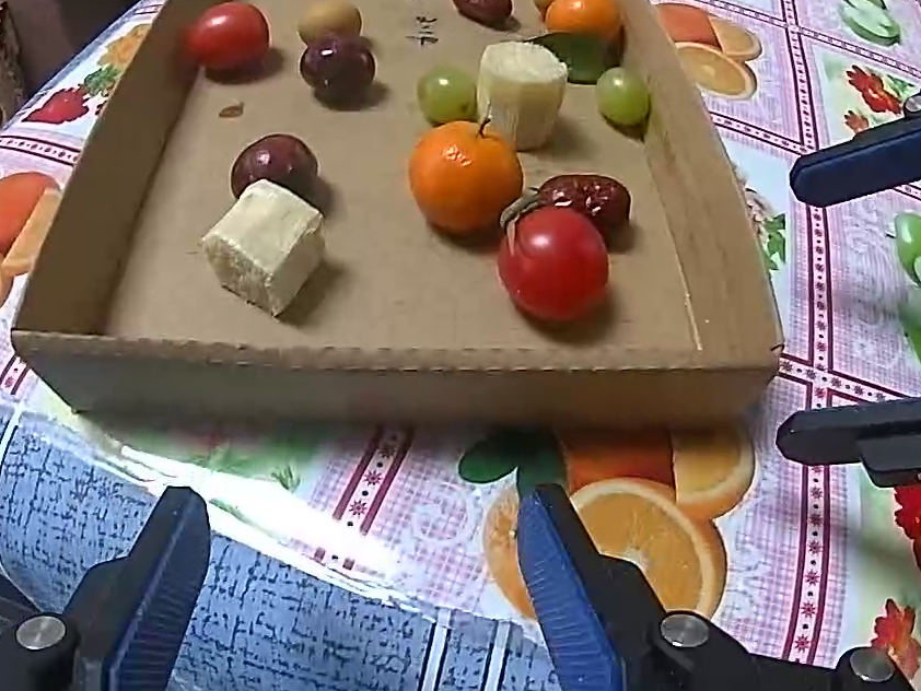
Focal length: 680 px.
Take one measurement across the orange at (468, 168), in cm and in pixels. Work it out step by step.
Real size: about 3.5 cm
Edges: (430, 224), (492, 135)
Size in the image = sqrt((492 - 430)^2 + (224 - 135)^2) = 108 px
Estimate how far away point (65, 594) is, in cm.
17.6
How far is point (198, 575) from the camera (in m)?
0.11
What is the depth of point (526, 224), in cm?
18.6
